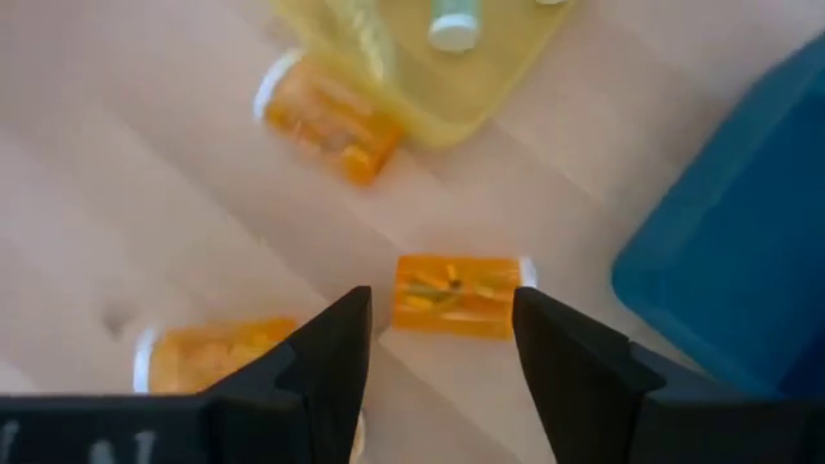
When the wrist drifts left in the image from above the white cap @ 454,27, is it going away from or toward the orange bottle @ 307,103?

toward

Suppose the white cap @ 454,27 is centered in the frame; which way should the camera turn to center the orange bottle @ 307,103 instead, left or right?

left

